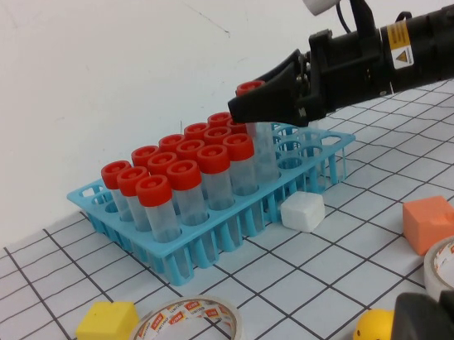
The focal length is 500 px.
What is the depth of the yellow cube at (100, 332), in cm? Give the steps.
Actual span ≈ 3.9 cm
Endpoints: (76, 332), (130, 332)
Span in the image = 130 − 76 = 54 px
Depth = focal length × actual span / span in the image = 500 × 3.9 / 54 = 36.1 cm
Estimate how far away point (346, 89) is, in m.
0.39
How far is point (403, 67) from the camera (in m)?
0.38
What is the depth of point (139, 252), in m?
0.50
